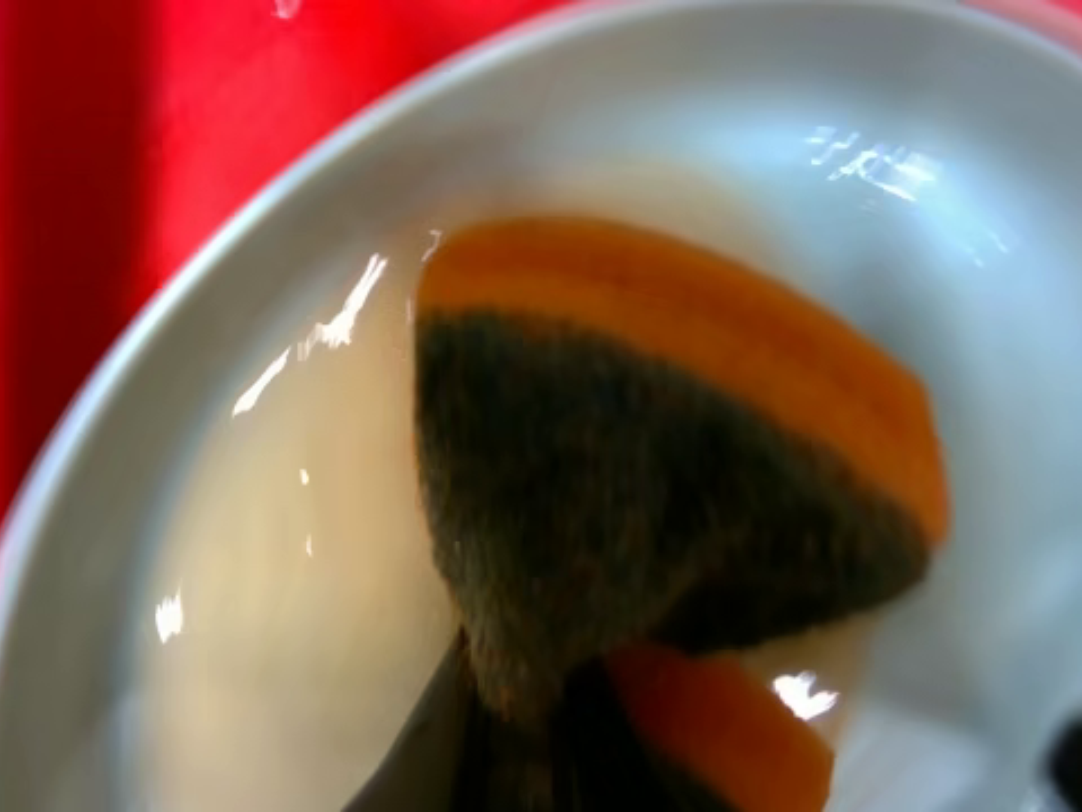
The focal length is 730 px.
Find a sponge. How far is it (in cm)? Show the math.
Pixel: (681, 461)
Opposite edges: (425, 502), (880, 351)
Apparent size = √((880 - 425)² + (502 - 351)²) = 479 px
Real size ≈ 7.2 cm
Depth = focal length × real size / apparent size = 730 × 7.2 / 479 = 11.0 cm
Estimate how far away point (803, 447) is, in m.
0.109
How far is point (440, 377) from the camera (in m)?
0.099
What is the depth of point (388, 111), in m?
0.087
